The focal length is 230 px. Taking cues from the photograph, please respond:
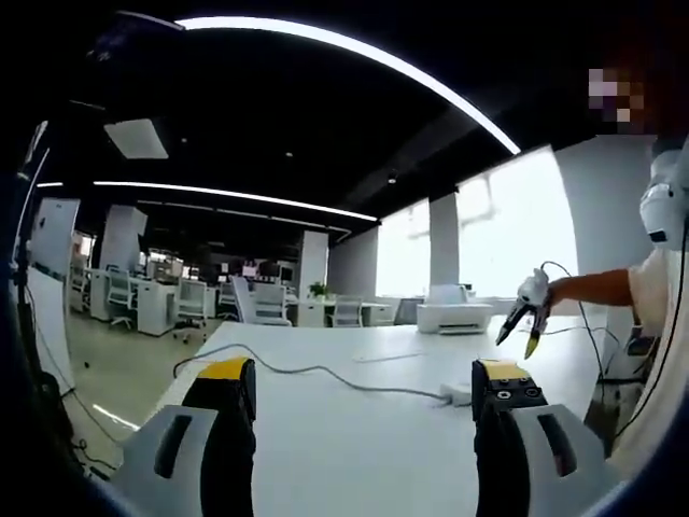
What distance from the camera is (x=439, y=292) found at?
56.15 inches

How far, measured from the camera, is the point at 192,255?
345.7cm

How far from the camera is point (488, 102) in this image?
5.385 ft

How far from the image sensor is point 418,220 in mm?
4039

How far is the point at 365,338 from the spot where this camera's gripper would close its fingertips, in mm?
913

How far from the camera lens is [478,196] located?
284.7cm

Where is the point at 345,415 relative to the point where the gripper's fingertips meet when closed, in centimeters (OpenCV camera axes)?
(-2.1, 20.0, 17.3)

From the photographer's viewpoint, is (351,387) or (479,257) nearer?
(351,387)

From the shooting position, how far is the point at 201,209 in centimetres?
443.3

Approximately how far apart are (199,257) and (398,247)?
13.143 ft

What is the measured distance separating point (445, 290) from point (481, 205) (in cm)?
202.2

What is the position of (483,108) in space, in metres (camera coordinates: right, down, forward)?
(1.308, -1.577, 1.734)

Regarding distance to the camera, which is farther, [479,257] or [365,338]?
[479,257]

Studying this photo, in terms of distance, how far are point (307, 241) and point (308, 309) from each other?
121.15 inches

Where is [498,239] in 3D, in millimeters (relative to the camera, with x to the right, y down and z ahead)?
(1781, -234, 2506)

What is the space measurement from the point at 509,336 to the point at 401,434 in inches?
37.07

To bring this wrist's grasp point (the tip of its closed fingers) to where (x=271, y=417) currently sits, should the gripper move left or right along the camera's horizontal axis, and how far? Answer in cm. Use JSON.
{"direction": "left", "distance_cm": 12.9}

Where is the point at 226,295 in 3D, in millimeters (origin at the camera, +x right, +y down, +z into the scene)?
(-3095, 876, 4560)

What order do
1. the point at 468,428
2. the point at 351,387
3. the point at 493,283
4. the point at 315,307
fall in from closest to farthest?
the point at 468,428, the point at 351,387, the point at 493,283, the point at 315,307

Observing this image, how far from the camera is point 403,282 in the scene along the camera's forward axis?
13.691 feet

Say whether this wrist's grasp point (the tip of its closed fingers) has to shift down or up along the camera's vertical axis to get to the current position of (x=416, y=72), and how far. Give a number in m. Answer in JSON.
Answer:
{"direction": "up", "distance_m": 1.468}

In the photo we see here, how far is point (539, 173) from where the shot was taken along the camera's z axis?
1.96 m

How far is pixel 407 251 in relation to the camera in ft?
13.75

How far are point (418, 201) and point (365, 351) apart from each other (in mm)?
3746

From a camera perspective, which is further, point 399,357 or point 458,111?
point 458,111

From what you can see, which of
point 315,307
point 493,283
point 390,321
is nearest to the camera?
point 493,283

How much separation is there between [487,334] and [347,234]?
18.463ft
